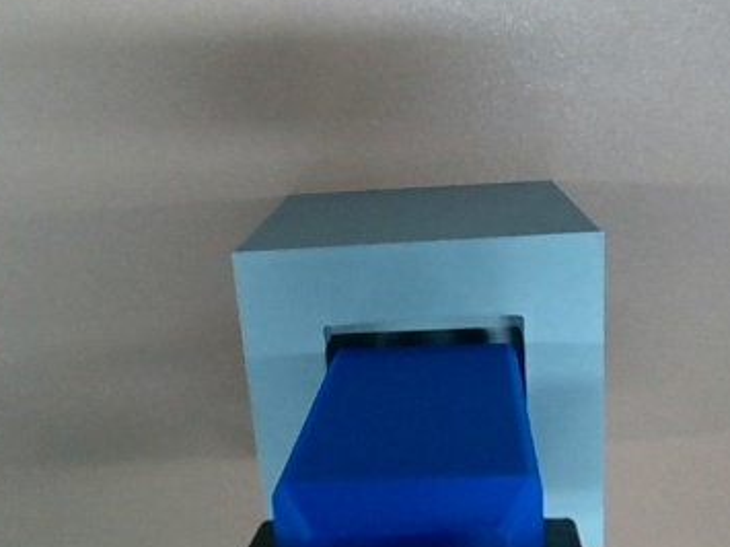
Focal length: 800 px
depth from camera for the spot at pixel <118, 511>
(a) 155 mm
(b) 78 mm
(c) 309 mm
Answer: c
How far into the scene is the spot at pixel <272, 233>, counting from the camera?
(a) 144 mm
(b) 215 mm
Answer: b
Depth of the spot at pixel <667, 15> from the viewer?
(a) 427 mm
(b) 246 mm
Answer: b
What's the distance to the spot at pixel <698, 529> from the camera position?
(a) 294 mm
(b) 562 mm
(c) 154 mm
Answer: a
What is the depth value of the spot at pixel <455, 377>?
(a) 1482 mm
(b) 355 mm
(c) 726 mm
(d) 174 mm
Answer: d
